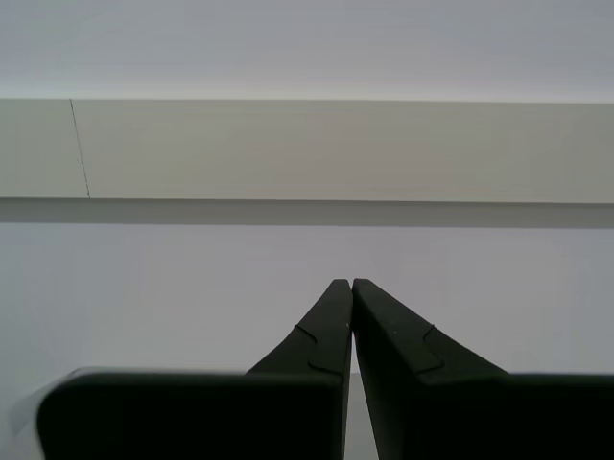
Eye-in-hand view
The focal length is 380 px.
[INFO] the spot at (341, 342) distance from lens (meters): 0.07
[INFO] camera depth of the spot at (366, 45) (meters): 0.36
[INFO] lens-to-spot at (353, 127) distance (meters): 0.37
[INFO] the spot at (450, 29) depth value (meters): 0.36
